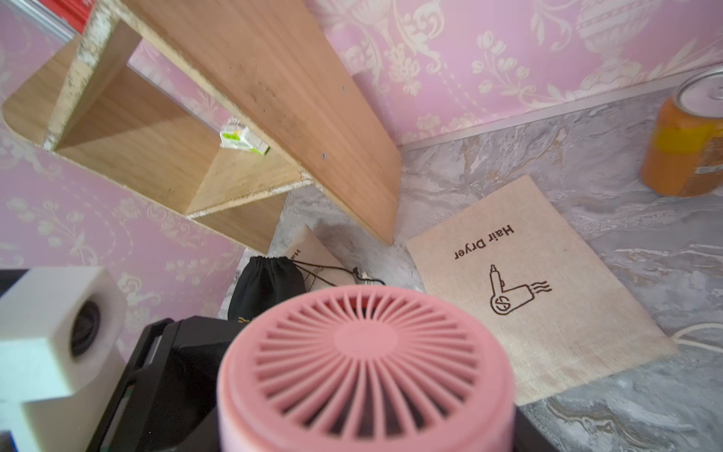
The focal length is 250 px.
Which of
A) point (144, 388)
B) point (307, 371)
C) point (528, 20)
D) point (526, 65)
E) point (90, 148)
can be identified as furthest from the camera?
point (90, 148)

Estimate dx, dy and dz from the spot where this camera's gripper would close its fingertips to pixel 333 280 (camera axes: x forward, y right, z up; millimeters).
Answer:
(350, -50, -46)

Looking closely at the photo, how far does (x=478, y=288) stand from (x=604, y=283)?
13.4cm

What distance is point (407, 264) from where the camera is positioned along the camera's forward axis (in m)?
0.440

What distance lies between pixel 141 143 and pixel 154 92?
10.6 cm

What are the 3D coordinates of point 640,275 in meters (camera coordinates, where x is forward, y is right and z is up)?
(0.275, 0.303, -0.055)

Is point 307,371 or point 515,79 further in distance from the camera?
point 515,79

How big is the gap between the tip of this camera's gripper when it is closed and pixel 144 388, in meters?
0.116

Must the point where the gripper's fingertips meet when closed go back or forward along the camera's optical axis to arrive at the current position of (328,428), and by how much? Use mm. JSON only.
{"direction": "back", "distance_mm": 47}

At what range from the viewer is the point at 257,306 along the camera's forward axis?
41.8cm

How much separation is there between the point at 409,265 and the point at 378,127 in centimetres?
24.6

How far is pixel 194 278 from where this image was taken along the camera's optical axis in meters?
0.718

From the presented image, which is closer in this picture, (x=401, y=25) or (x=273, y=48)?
(x=273, y=48)

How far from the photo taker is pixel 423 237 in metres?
0.437

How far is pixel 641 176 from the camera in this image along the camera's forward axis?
304 millimetres

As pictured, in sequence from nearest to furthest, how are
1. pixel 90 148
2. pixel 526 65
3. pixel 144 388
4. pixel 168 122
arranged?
pixel 144 388, pixel 526 65, pixel 90 148, pixel 168 122

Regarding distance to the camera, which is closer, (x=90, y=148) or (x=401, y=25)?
(x=401, y=25)

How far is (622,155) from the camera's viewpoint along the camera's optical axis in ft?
1.096

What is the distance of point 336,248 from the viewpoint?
555mm

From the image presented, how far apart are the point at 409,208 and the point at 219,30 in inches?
14.49

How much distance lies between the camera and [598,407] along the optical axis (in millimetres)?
251

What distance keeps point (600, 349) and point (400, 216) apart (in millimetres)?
319

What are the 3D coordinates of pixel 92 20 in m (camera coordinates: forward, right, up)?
(0.195, -0.208, 0.145)

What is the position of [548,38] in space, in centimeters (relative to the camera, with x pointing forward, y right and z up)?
(35.4, 26.2, 23.9)

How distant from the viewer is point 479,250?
0.380m

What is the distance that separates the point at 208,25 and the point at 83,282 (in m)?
0.239

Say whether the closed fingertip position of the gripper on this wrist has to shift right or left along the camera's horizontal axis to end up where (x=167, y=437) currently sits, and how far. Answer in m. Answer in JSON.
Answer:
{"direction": "left", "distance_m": 0.094}
